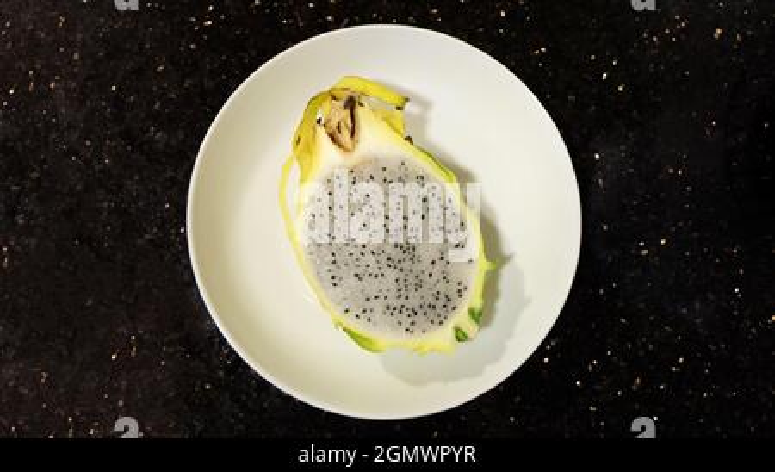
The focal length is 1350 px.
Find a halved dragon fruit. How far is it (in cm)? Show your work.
Pixel: (381, 224)
Edges: (326, 90), (436, 348)
Span in pixels = sqrt((436 - 326)^2 + (348 - 90)^2) = 280 px
Physical span: about 12.1 cm
Distance from the camera = focal length * physical span / span in pixels = 1350 * 12.1 / 280 = 58.3 cm
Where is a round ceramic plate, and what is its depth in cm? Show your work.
Pixel: (443, 126)
Edges: (202, 295), (564, 147)
Span in pixels = sqrt((564 - 202)^2 + (295 - 147)^2) = 391 px
Physical span: about 17.2 cm
Distance from the camera = focal length * physical span / span in pixels = 1350 * 17.2 / 391 = 59.4 cm
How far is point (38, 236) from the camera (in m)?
0.61
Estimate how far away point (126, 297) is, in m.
0.61
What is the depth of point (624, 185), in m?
0.61
